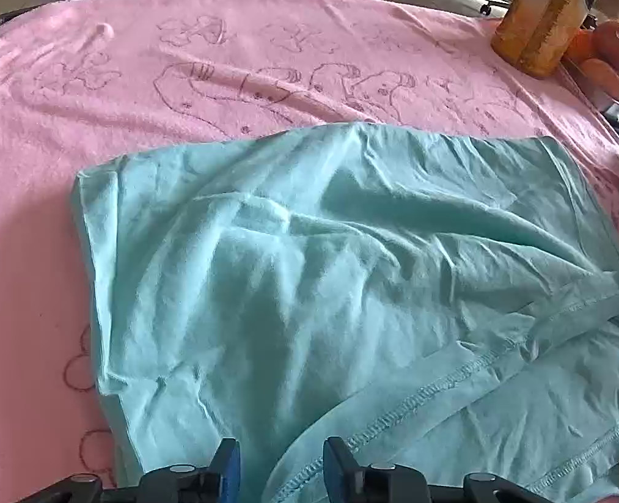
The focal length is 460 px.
Between point (269, 134) and point (483, 412), the lens is nearest to point (483, 412).
The depth at point (165, 447) is 15 centimetres.
The nearer to the camera, of point (393, 88) and point (340, 484), is point (340, 484).
